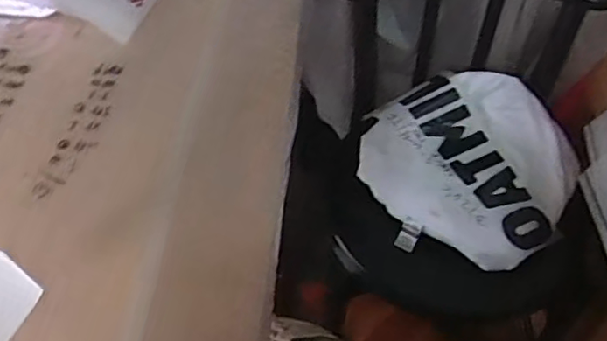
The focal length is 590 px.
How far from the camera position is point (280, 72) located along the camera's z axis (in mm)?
529

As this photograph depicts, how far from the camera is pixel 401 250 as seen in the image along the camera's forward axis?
0.836m

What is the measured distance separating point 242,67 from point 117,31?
124 millimetres

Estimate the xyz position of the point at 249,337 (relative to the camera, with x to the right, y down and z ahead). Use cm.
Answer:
(-3.3, 10.4, 36.9)

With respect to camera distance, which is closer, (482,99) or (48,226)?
(48,226)

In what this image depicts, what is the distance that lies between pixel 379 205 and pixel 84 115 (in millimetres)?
473

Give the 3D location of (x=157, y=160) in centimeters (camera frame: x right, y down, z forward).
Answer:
(-11.3, -0.8, 46.2)

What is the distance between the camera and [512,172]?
865 millimetres

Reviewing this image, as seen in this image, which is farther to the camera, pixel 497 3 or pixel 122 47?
pixel 497 3

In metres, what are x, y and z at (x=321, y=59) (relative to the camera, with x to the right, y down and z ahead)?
(0.030, -0.185, 0.991)

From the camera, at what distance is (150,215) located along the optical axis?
428mm

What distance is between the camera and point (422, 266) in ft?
2.725

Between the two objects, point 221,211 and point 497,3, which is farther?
point 497,3

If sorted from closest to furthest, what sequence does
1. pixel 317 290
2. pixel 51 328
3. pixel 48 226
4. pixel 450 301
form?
pixel 51 328, pixel 48 226, pixel 450 301, pixel 317 290

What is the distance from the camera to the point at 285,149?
18.63 inches

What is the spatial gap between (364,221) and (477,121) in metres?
0.236

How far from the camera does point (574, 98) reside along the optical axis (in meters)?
0.978

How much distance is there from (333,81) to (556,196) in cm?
40.6

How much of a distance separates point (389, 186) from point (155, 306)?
0.534 metres

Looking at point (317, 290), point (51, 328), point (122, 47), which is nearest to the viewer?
point (51, 328)

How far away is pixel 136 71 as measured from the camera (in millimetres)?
521

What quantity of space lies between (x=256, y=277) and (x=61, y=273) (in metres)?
0.125

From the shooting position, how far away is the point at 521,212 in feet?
2.728
